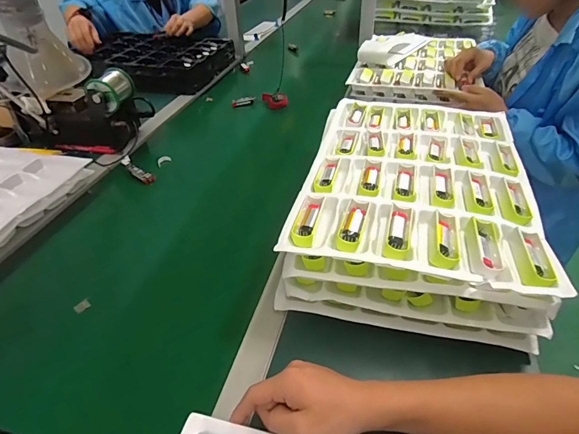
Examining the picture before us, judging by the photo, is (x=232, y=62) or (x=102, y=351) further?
(x=232, y=62)

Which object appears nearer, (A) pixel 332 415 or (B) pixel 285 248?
(A) pixel 332 415

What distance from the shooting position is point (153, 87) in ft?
3.462

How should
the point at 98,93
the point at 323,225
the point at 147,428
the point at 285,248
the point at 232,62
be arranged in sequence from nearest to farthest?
1. the point at 285,248
2. the point at 323,225
3. the point at 147,428
4. the point at 98,93
5. the point at 232,62

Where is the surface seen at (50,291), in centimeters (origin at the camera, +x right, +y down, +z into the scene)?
(-36.7, 11.4, 60.6)

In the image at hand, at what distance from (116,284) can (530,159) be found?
2.880 feet

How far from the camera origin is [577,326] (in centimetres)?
130.1

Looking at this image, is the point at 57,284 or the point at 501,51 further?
the point at 501,51

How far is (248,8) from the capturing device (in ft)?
6.545

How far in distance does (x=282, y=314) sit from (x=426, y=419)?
0.209 metres

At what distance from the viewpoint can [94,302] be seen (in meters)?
0.640

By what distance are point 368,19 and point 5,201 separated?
3.307 ft

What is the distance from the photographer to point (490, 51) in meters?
0.879

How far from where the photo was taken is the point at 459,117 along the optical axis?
2.194 ft

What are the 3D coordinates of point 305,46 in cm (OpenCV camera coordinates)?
(10.1, -102.5, 227.6)

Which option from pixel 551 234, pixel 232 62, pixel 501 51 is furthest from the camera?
pixel 232 62

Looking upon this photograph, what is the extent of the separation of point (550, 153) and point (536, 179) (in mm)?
106

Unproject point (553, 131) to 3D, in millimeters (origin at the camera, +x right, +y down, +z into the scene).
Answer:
(543, -175, 748)

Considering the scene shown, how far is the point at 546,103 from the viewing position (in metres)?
0.754

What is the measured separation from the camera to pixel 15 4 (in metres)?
0.739

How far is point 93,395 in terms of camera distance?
23.07 inches

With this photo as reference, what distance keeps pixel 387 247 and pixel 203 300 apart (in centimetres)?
42.0

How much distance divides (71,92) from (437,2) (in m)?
1.193
